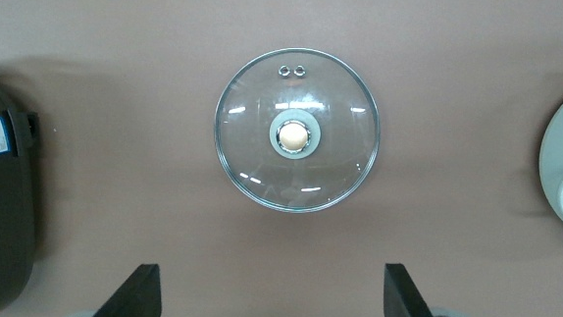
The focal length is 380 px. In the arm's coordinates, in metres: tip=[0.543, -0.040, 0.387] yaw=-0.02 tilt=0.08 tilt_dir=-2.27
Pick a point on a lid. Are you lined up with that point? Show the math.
Lid: at (297, 125)
Going straight down, the gripper lands at: (302, 137)
Offset right in the image ~ -0.006 m
Offset up in the image ~ 0.015 m
Image right, in the arm's axes = (cos(yaw), sin(yaw)) = (cos(-0.02), sin(-0.02)) = (1.000, -0.020)
Image up, in the arm's axes = (-sin(yaw), cos(yaw)) = (0.020, 1.000)
Move = offset right * image right + offset up * image up = -0.006 * (1.000, -0.020) + 0.015 * (0.020, 1.000) = (-0.006, 0.015) m
Target = tip + move = (0.543, -0.040) + (-0.006, 0.015) = (0.537, -0.025) m
Length of the move = sqrt((-0.006)**2 + 0.015**2) = 0.016 m
Lined up (within 0.02 m)? 0.016 < 0.02, so yes
